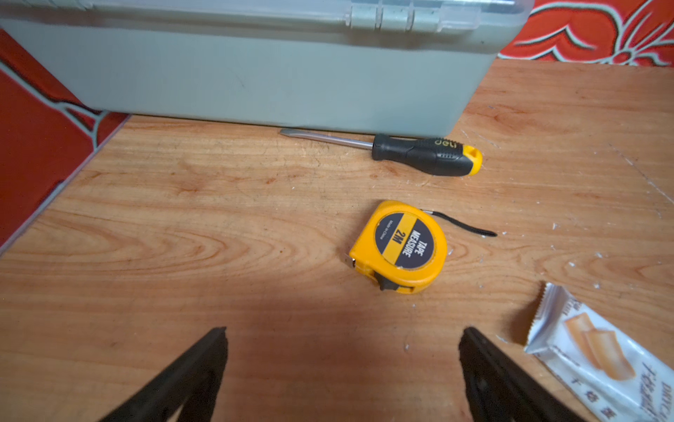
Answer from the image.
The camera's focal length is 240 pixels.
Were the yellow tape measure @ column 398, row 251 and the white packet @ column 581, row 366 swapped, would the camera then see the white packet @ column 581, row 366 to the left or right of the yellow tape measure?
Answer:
left
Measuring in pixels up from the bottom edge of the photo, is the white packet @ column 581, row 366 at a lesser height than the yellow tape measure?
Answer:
yes
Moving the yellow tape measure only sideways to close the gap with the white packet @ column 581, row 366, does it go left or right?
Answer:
right
